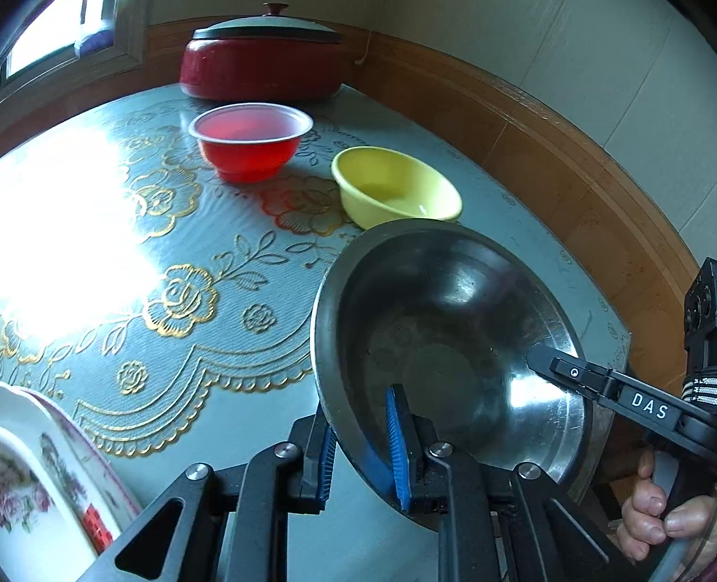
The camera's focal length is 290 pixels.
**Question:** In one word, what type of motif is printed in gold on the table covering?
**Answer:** Floral

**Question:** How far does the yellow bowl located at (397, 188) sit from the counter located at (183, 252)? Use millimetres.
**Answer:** ~210 millimetres

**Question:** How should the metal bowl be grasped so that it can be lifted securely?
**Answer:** Grip it firmly by the rim and keep it steady while lifting.

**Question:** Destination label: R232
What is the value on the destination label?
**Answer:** The destination label reads R232.

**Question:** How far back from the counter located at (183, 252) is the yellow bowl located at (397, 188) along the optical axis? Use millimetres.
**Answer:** ~99 millimetres

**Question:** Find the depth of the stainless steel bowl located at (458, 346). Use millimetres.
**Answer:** ~181 millimetres

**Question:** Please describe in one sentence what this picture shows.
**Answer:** A gripper is positioned at a metal bowl on a table with a patterned covering, with other bowls, plates and a lidded red pot nearby.

